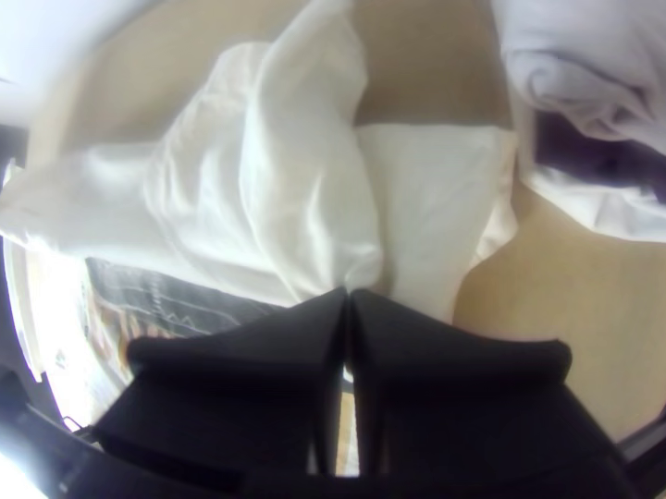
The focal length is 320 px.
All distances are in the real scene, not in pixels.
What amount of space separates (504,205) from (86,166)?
405mm

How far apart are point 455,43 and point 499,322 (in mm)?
181

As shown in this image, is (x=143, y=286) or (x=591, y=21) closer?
(x=591, y=21)

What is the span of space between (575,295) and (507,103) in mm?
127

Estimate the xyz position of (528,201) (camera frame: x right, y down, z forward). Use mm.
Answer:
(115, -25, 160)

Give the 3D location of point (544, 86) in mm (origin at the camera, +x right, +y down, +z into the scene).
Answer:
(79, -59, 88)

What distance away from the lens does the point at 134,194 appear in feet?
0.75

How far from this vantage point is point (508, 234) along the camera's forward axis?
0.16 m

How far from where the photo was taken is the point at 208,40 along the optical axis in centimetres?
23.0

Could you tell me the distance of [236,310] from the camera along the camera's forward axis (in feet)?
0.72

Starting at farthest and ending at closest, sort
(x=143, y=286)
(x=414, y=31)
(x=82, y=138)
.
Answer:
(x=82, y=138), (x=143, y=286), (x=414, y=31)

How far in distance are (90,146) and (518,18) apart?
455 millimetres

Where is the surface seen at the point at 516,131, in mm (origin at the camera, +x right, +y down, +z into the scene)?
(109, -67, 156)

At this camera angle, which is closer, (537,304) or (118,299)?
(537,304)

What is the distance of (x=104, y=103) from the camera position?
11.62 inches

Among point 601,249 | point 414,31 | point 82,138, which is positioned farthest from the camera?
point 82,138

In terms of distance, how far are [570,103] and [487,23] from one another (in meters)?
0.11

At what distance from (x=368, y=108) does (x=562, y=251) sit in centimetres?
15.3

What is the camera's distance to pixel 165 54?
25.1 centimetres

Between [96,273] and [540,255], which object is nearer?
[540,255]

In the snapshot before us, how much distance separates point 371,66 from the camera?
0.603 feet

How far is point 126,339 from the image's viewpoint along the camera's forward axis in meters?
0.30

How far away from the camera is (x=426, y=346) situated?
0.171 feet
